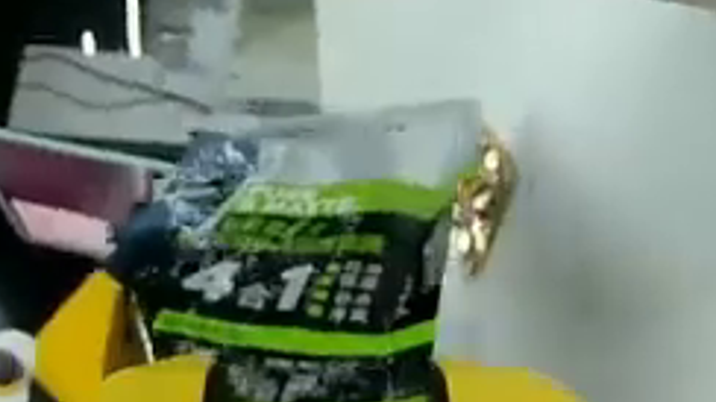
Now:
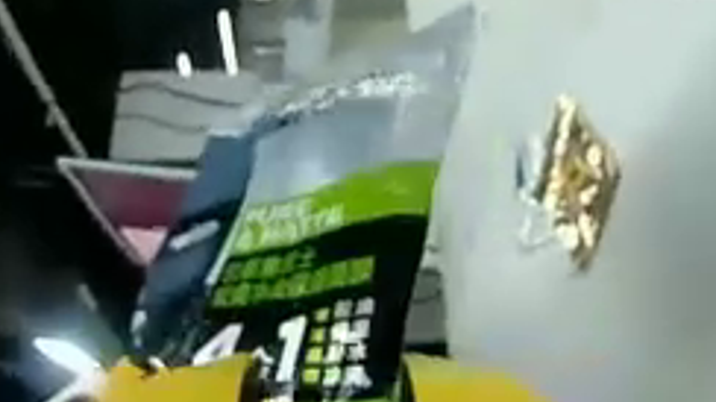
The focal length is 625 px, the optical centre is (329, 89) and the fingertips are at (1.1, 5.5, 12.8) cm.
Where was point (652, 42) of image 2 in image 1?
[566, 42]
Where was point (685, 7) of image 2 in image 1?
[603, 9]
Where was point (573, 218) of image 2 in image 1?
[466, 223]
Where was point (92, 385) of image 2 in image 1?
out of view
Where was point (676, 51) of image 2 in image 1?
[589, 53]
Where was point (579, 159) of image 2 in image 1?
[476, 165]
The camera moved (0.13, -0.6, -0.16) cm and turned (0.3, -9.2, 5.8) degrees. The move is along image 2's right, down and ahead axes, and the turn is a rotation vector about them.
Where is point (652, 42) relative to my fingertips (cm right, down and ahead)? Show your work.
Match in image 1: (566, 42)
Lens distortion: too large to triangulate
Depth by eye ≈ 19.8 cm
Right of the camera ≈ 11.4 cm
Down from the camera ≈ -1.6 cm
From the fingertips = (right, down, depth) - fingertips = (11.4, -1.6, 19.8) - (1.1, 5.5, 12.8) = (10.3, -7.1, 7.0) cm
Would the fingertips close on that exact spot? no
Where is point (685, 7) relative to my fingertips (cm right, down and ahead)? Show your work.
Match in image 1: (603, 9)
Lens distortion: too large to triangulate
Depth by eye ≈ 17.5 cm
Right of the camera ≈ 11.3 cm
Down from the camera ≈ -2.6 cm
From the fingertips = (right, down, depth) - fingertips = (11.3, -2.6, 17.5) - (1.1, 5.5, 12.8) = (10.2, -8.1, 4.7) cm
Would the fingertips close on that exact spot? no
